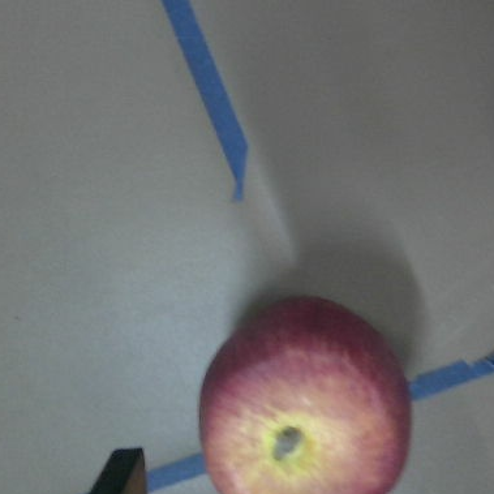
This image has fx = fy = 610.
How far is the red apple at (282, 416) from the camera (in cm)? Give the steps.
Actual span: about 6.8 cm
Endpoints: (200, 416), (409, 416)
Span in the image = 409 - 200 = 209 px
Distance = focal length * actual span / span in the image = 610 * 6.8 / 209 = 19.8 cm
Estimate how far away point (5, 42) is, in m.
0.232
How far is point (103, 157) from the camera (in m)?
0.238
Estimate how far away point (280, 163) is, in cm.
23.5
